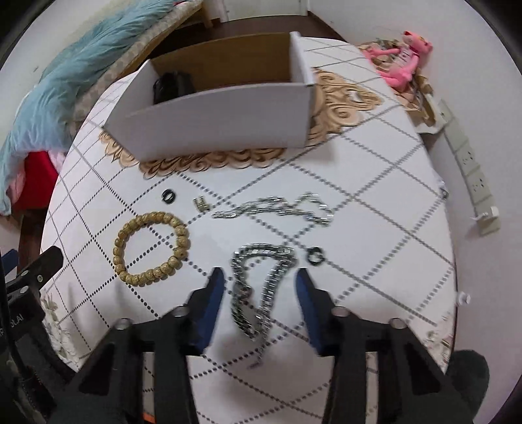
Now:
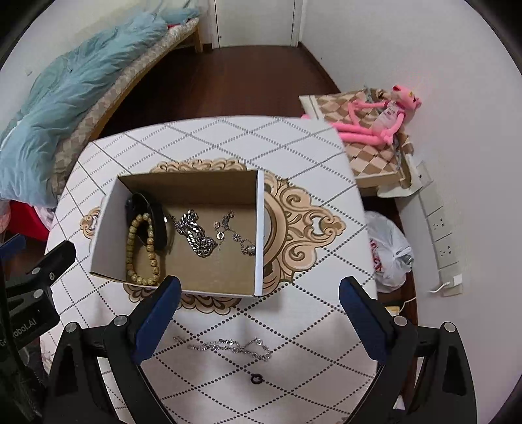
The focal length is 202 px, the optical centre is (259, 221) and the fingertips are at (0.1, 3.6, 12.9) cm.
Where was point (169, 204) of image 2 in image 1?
[199, 87]
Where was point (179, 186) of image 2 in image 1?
[212, 59]
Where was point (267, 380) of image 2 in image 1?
[330, 258]
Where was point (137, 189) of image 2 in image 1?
[166, 73]
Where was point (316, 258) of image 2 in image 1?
[361, 118]
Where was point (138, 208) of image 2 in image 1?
[166, 85]
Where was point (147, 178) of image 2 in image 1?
[179, 56]
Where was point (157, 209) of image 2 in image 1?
[186, 78]
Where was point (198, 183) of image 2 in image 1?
[233, 54]
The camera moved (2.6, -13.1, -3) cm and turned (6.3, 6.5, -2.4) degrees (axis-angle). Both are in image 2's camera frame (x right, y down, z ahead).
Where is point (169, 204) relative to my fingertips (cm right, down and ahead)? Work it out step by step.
Same point in image 1: (199, 87)
Lens distortion: too large to triangulate
Estimated depth ~ 25.0 cm
Right of the camera ~ -12.0 cm
Down from the camera ~ -2.3 cm
Offset = (right, down, depth) - fingertips = (-12.0, -2.3, 25.0) - (0.1, 3.6, 12.9) = (-12.1, -5.9, 12.1) cm
Is that point where the fingertips would close? no
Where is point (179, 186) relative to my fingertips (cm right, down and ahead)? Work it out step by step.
Same point in image 1: (212, 59)
Lens distortion: too large to triangulate
Estimated depth ~ 21.6 cm
Right of the camera ~ -9.3 cm
Down from the camera ~ -4.1 cm
Offset = (right, down, depth) - fingertips = (-9.3, -4.1, 21.6) - (0.1, 3.6, 12.9) = (-9.4, -7.7, 8.7) cm
Is that point where the fingertips would close? no
